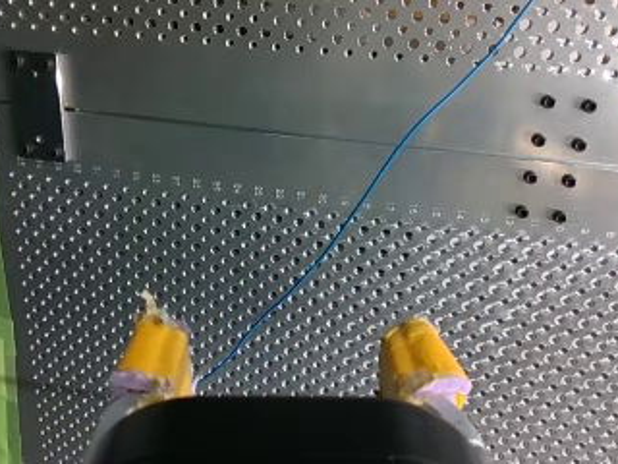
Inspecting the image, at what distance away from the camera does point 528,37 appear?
454mm

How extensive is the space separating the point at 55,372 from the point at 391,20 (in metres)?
0.512

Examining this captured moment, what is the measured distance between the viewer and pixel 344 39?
0.474 m

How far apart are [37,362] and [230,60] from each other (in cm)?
40.9

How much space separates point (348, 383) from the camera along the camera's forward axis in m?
0.588

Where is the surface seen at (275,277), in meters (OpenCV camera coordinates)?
(-0.033, 0.044, 0.561)

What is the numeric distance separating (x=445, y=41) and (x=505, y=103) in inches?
2.67

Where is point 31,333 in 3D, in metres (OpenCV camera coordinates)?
(-0.308, 0.113, 0.631)

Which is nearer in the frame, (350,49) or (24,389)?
(350,49)

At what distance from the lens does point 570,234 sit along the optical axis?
50.0 cm

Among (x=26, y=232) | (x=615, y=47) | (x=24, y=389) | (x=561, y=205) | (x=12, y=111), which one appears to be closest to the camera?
(x=615, y=47)

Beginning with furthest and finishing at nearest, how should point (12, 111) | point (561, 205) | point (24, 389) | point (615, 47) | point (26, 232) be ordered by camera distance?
point (24, 389), point (26, 232), point (12, 111), point (561, 205), point (615, 47)

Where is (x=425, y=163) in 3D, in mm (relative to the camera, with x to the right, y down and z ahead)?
(98, -58, 498)

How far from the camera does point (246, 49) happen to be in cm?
48.9

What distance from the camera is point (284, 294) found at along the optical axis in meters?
0.562

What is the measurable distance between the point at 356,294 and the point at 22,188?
0.347 m

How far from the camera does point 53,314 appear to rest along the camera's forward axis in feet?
2.026

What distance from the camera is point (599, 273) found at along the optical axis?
508 mm

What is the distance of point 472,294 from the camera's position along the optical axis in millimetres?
532

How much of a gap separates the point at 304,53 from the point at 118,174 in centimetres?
21.0

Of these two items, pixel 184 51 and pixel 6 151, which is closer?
pixel 184 51

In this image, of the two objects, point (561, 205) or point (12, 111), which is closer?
point (561, 205)

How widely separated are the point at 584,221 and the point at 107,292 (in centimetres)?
45.4
